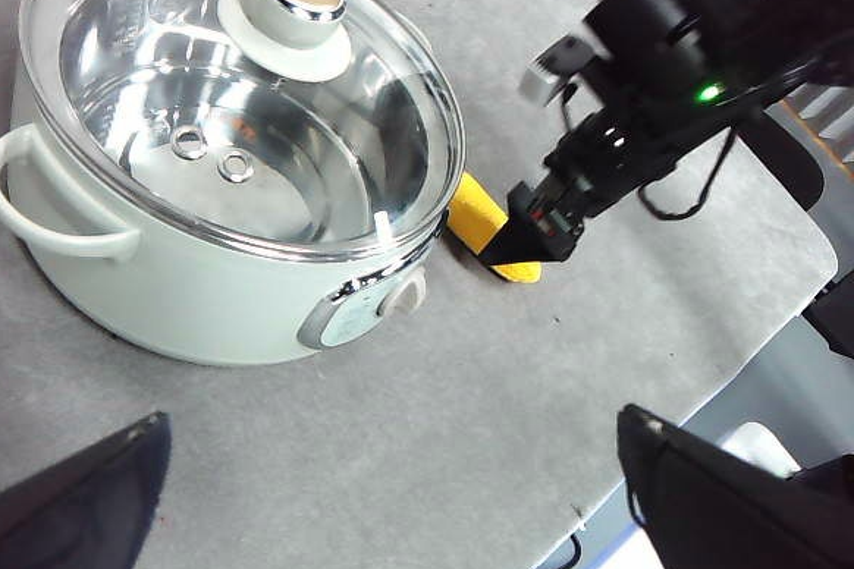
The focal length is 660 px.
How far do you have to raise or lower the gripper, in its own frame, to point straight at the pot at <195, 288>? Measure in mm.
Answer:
It's 38 millimetres down.
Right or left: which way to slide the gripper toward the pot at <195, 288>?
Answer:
Left, as far as I can tell.
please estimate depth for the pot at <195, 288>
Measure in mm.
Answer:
Its depth is about 323 millimetres.
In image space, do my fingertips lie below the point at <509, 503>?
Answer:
No.
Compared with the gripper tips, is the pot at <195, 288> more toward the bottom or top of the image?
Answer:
The pot at <195, 288> is nearer the top of the image than the gripper tips.
